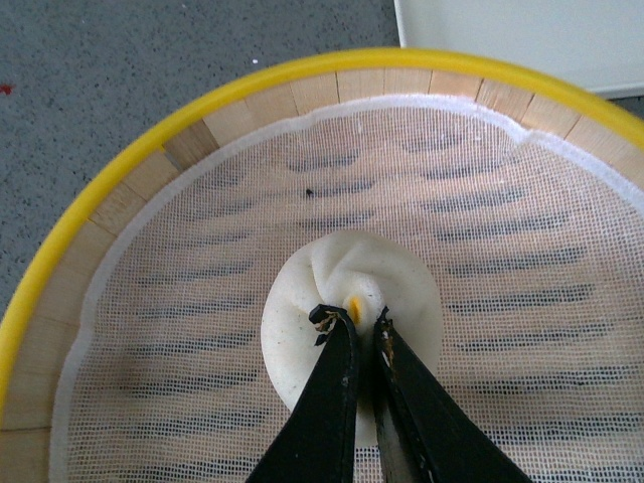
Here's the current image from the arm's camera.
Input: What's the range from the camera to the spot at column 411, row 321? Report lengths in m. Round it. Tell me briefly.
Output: It's roughly 0.10 meters from the lens.
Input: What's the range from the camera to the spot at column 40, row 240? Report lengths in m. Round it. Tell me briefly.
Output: It's roughly 0.21 meters from the lens.
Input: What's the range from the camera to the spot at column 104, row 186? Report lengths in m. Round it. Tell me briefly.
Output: It's roughly 0.13 meters from the lens.
